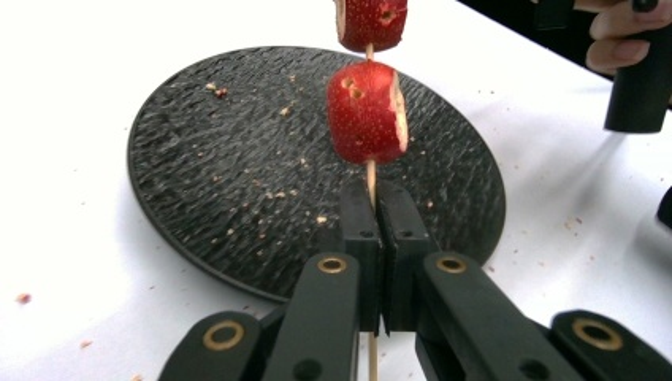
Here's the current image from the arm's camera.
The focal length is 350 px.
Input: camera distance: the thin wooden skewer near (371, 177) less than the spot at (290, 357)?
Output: No
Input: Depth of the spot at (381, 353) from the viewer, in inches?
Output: 5.8 in
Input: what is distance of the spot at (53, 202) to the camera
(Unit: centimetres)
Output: 16.2 cm
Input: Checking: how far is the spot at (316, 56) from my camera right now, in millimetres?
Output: 265 mm
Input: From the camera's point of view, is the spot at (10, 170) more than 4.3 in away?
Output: Yes
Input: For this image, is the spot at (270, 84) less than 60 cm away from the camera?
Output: Yes
